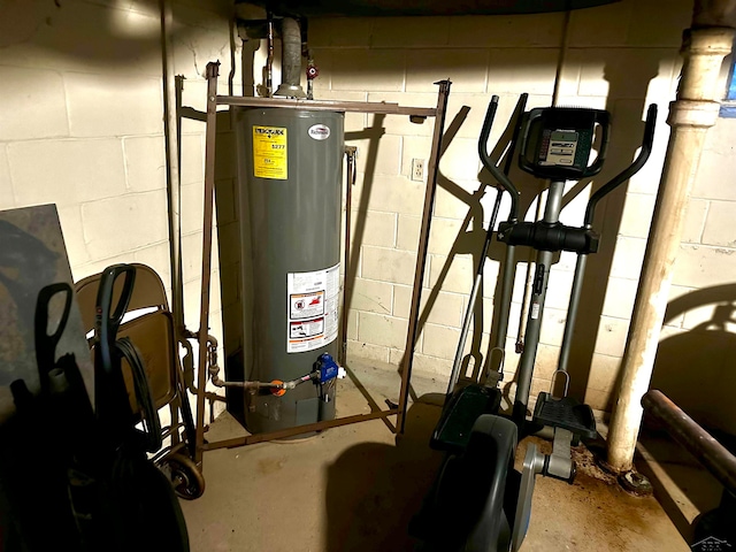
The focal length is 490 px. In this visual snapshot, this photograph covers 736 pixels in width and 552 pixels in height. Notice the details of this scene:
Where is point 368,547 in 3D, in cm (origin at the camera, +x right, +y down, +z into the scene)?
(0, 87, 158)

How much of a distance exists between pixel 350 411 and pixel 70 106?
63.8 inches

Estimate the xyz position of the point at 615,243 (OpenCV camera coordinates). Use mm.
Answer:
(1028, -136, 2049)

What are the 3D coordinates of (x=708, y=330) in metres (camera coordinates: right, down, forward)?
(1.40, 0.22, 2.03)

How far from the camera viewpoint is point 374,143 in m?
2.31

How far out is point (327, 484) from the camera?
1.83m

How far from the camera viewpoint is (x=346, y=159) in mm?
2166

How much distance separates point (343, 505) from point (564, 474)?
77 cm

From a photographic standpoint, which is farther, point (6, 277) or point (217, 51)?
point (217, 51)

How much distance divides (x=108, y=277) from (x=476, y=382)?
1.79 metres

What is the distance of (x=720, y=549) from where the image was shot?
5.03ft

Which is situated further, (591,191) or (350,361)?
(350,361)

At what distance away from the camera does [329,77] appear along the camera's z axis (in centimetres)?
230

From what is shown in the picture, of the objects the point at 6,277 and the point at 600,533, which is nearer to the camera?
the point at 6,277

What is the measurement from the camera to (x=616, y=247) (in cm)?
205

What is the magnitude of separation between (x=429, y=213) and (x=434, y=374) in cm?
109

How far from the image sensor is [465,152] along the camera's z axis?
7.14 ft

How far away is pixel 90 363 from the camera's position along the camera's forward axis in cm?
140

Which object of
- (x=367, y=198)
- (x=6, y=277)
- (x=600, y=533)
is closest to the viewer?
(x=6, y=277)

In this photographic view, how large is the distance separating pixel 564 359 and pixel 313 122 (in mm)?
1349

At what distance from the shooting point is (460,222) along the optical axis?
227 centimetres

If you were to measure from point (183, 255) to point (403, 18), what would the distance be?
4.45 ft

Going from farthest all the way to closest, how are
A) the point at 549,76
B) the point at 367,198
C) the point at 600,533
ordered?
1. the point at 367,198
2. the point at 549,76
3. the point at 600,533
